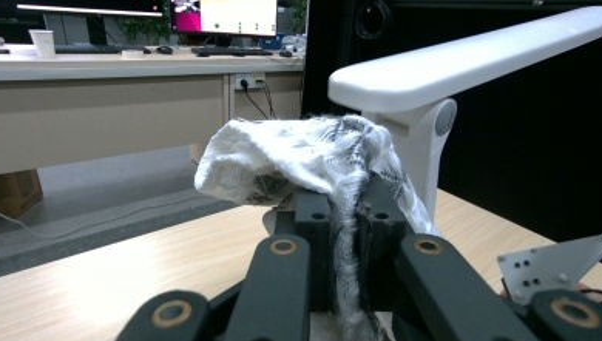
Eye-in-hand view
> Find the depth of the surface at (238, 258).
47.2 cm
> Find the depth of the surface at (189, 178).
213.7 cm
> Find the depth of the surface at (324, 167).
9.7 cm
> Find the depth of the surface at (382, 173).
10.7 cm
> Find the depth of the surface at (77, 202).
179.1 cm
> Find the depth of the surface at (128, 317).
37.2 cm
